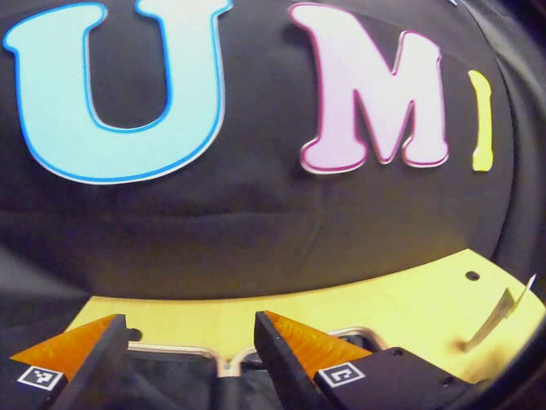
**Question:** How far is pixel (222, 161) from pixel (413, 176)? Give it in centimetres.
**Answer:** approximately 35.9 centimetres

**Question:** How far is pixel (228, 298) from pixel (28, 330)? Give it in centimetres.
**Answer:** approximately 48.5 centimetres

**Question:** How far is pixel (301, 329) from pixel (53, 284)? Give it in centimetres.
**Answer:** approximately 54.0 centimetres

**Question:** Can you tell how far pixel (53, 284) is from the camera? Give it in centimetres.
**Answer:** approximately 38.0 centimetres

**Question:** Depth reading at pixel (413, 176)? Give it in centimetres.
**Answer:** approximately 44.8 centimetres

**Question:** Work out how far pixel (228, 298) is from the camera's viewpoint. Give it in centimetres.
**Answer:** approximately 49.9 centimetres

